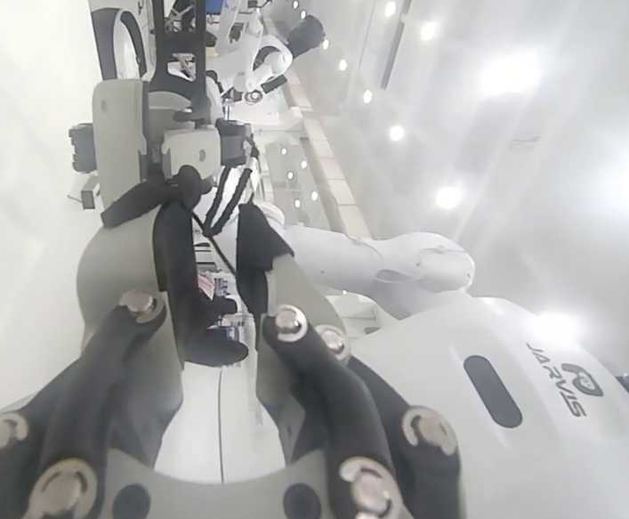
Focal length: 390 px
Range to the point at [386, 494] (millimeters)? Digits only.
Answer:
68
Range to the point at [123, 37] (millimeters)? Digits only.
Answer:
2039
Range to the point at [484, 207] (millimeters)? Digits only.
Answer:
5103
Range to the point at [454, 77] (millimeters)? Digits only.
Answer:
5142
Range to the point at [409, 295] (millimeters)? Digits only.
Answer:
594
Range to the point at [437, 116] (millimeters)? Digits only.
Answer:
5384
